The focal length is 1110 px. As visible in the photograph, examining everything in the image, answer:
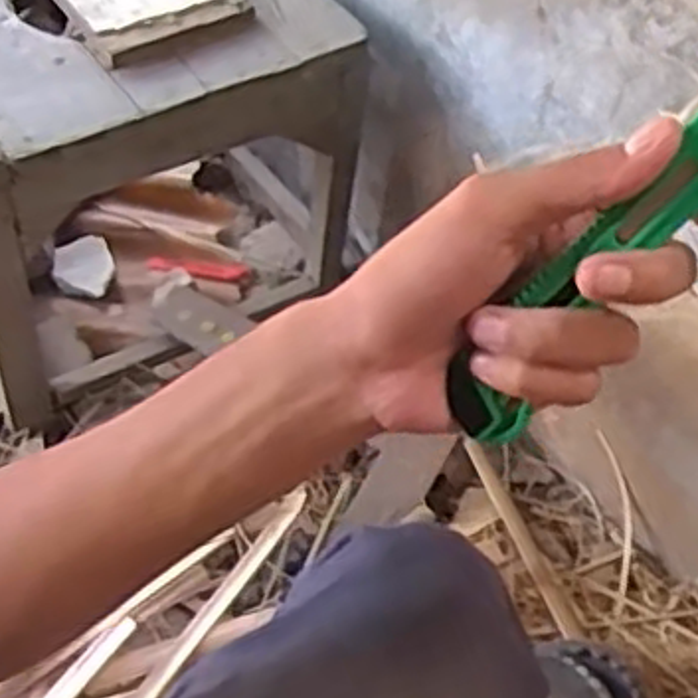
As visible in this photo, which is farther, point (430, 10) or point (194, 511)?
point (430, 10)

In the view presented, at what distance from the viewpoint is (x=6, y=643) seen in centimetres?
47.9

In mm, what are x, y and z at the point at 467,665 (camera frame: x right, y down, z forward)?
(57, 152, 540)

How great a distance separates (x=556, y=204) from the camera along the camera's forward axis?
362 millimetres

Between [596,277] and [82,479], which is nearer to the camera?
[596,277]

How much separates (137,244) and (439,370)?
113.2 cm

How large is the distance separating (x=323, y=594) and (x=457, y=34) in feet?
2.080

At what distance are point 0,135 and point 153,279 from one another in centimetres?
51.8

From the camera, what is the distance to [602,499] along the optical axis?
1214 millimetres

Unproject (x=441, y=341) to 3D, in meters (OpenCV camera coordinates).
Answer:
(0.032, -0.003, 0.385)

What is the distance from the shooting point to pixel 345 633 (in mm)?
558

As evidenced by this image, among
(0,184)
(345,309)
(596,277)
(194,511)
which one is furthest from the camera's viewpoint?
(0,184)

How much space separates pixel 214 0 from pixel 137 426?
28.47 inches

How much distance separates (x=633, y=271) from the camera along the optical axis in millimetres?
354

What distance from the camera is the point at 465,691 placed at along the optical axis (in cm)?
53.4

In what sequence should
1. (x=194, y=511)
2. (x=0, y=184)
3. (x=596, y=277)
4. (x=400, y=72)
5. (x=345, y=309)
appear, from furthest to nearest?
(x=400, y=72)
(x=0, y=184)
(x=194, y=511)
(x=345, y=309)
(x=596, y=277)

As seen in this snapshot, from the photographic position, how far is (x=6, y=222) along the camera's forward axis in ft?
3.328

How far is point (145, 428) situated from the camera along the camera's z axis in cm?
43.7

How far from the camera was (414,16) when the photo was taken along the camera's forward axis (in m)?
1.061

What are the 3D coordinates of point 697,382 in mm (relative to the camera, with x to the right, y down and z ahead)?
(301, 29, 963)

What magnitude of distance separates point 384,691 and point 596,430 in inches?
26.30

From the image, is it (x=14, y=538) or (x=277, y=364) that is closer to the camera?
(x=277, y=364)

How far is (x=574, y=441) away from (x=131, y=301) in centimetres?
58.2
